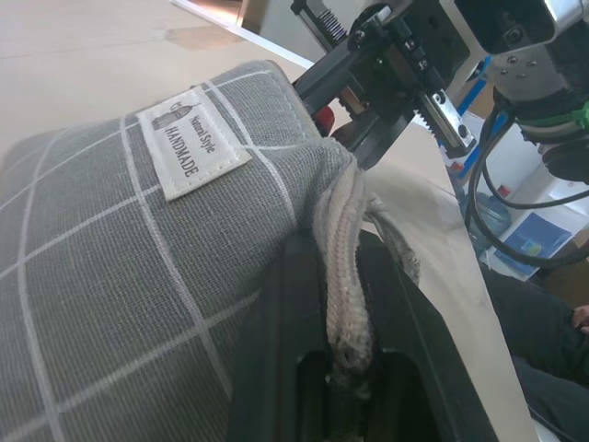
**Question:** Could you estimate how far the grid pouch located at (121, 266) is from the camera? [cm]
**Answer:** about 8.8 centimeters

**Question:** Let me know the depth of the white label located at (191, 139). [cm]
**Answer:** about 10.9 centimeters

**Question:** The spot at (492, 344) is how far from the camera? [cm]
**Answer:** about 21.0 centimeters

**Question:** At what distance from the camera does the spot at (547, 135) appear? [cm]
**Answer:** about 26.2 centimeters

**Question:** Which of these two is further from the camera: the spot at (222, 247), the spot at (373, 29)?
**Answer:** the spot at (373, 29)

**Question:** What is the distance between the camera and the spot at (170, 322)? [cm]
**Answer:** about 8.2 centimeters

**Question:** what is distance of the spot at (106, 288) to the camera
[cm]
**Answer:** about 8.6 centimeters

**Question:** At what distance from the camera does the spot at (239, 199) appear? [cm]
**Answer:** about 9.4 centimeters

